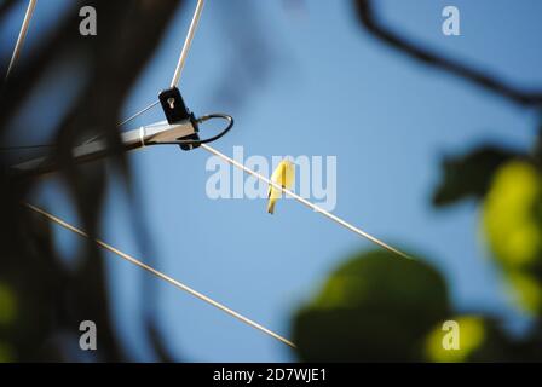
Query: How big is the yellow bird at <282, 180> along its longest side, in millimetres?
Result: Around 122 mm, longest side.
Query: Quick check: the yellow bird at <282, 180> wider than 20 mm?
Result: yes
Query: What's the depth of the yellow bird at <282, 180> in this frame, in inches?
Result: About 81.0 in from the camera.
